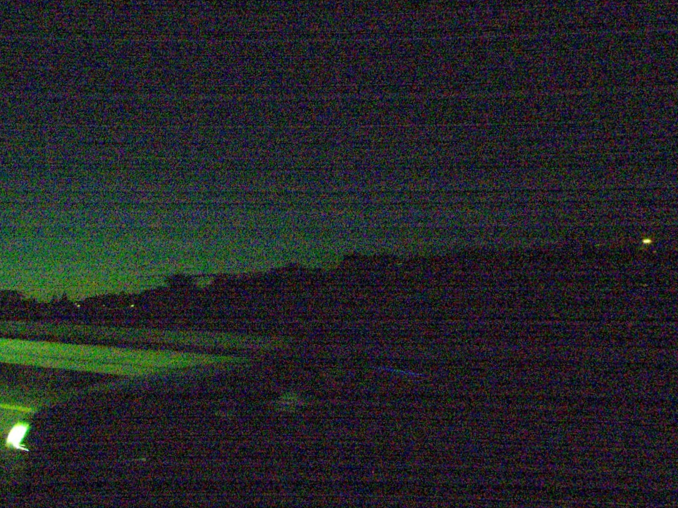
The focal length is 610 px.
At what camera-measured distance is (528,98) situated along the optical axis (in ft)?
18.2

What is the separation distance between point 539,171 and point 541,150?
0.90 ft

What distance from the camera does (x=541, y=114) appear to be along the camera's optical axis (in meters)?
5.73

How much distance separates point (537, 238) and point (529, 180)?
0.49 meters

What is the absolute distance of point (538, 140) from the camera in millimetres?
5526

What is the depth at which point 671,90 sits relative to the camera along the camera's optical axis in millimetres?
2037

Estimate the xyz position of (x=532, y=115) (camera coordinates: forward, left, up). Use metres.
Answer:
(5.49, -1.57, 1.11)

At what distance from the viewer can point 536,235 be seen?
5.72 metres

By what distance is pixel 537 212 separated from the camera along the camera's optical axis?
5598 mm

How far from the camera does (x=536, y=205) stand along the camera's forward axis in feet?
18.4

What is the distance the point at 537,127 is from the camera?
5638mm

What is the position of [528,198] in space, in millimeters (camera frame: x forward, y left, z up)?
(5565, -1566, 445)

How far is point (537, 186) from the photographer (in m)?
5.64

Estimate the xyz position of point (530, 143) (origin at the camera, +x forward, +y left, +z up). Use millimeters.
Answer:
(5328, -1508, 854)
